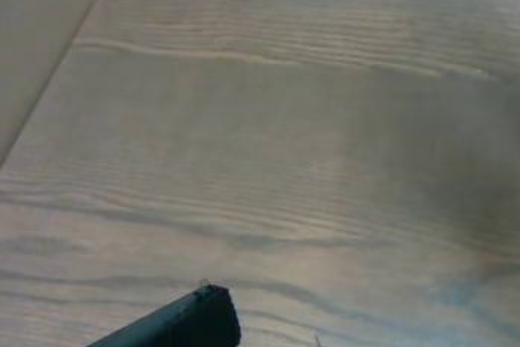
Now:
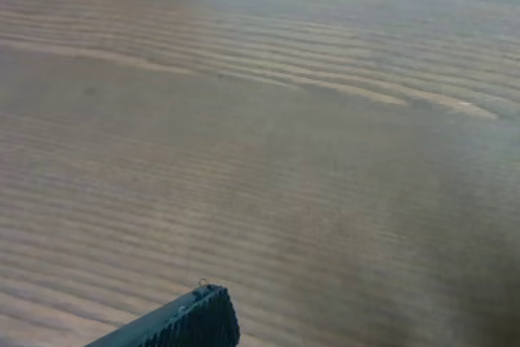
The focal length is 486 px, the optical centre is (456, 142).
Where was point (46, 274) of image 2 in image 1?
[271, 204]
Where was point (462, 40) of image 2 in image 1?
[472, 16]
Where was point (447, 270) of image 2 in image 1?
[477, 183]
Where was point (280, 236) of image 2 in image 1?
[385, 172]
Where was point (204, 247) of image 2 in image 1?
[346, 182]
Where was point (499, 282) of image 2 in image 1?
[505, 187]
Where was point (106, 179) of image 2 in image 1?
[276, 147]
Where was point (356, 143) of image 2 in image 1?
[415, 108]
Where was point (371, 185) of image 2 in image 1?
[429, 136]
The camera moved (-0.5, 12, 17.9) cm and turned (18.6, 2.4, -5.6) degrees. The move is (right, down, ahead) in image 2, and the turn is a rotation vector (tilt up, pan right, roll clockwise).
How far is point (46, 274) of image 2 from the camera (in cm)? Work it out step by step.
Match in image 1: (271, 204)
Lens distortion: too large to triangulate
Depth by eye ≈ 24.0 cm
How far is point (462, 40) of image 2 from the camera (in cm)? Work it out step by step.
Match in image 1: (472, 16)
Lens distortion: small
With the camera's turn undone = (472, 16) rotated by (-18.6, -2.4, 5.6) degrees = (456, 177)
Shift in y = 177 - 40 = 137 px
Pixels from centre = 177 - 142 = 35 px
Depth = (focal length × move down - pixels from centre × move ahead) / shift = (486 × 12 - 35 × 17.9) / 137 = (5832 - 626.5) / 137 = 5205.5 / 137 = 38.0 cm
